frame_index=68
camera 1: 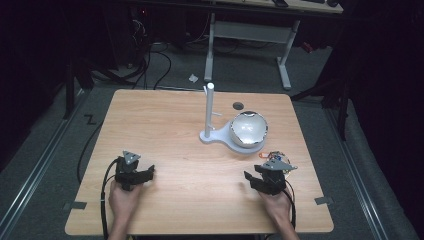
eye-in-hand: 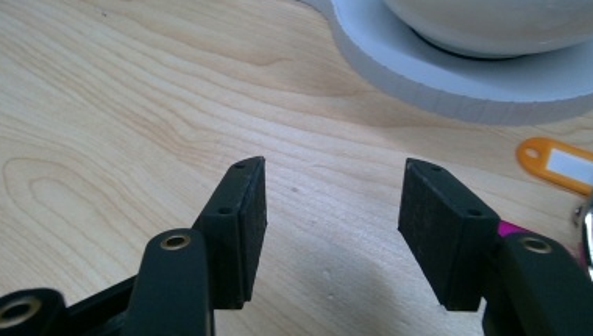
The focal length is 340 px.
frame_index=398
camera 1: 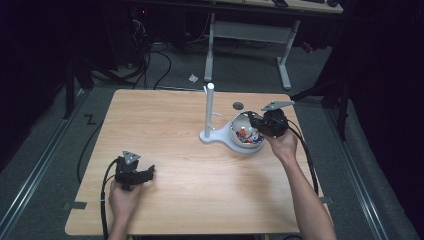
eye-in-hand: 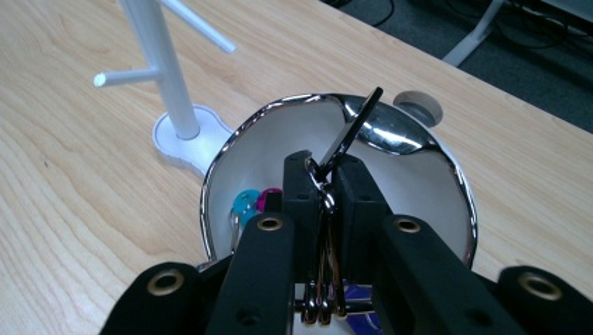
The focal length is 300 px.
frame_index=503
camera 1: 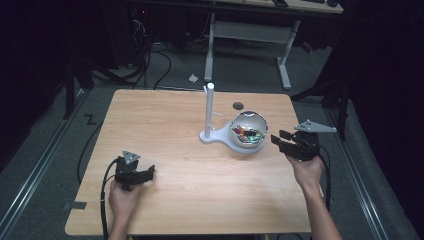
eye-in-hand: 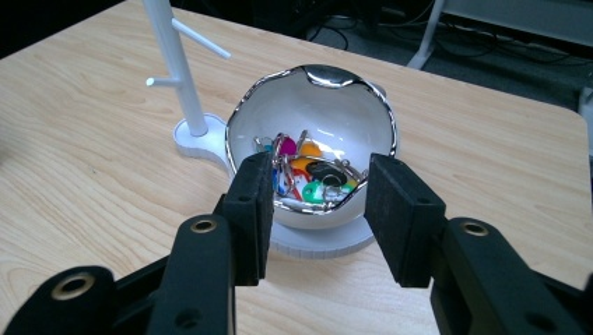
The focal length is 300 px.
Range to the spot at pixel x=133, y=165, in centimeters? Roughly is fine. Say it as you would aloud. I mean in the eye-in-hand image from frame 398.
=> twenty-five centimetres
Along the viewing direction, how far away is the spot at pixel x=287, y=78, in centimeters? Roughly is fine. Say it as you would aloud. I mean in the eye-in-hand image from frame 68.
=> nineteen centimetres
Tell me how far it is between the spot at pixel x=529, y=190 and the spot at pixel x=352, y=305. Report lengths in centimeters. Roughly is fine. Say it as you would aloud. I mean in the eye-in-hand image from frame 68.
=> nine centimetres
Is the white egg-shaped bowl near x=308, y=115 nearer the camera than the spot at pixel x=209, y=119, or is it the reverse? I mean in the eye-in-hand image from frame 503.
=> the white egg-shaped bowl near x=308, y=115
